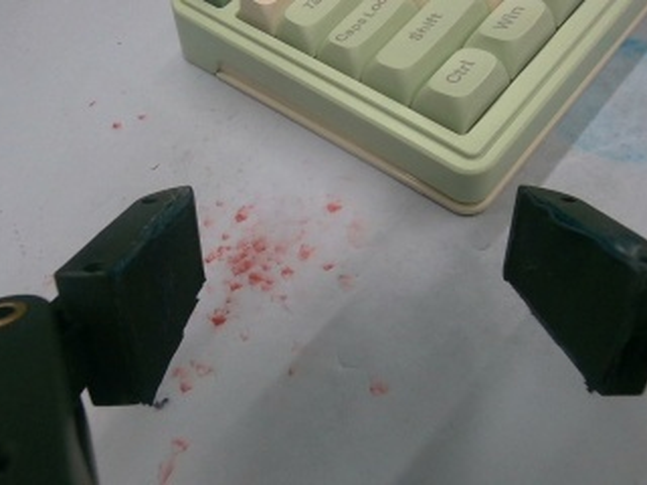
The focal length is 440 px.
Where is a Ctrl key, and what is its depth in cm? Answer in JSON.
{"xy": [466, 85], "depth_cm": 11.5}
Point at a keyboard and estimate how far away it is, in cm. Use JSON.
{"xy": [433, 83], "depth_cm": 11.8}
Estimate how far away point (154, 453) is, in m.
0.120
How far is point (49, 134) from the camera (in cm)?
19.6
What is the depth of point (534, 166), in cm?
13.2
